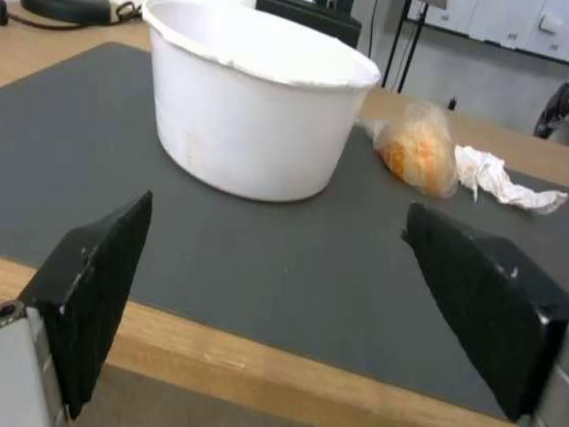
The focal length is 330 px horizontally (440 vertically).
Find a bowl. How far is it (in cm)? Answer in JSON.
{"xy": [253, 102], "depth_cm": 23.6}
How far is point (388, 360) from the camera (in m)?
0.20
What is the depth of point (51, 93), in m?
0.34
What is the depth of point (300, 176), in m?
0.28
